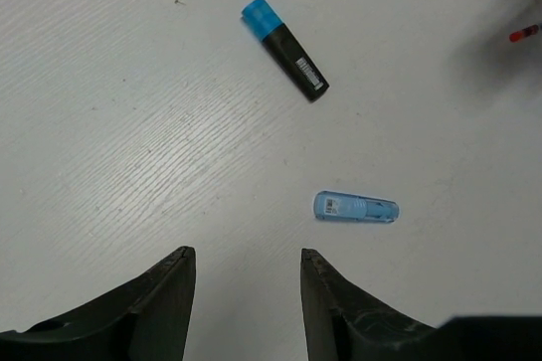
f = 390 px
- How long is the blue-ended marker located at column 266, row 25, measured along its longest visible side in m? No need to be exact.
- About 0.10 m.
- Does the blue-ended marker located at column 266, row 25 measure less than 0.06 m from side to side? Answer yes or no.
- Yes
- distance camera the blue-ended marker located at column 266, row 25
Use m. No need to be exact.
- 0.36 m, roughly.
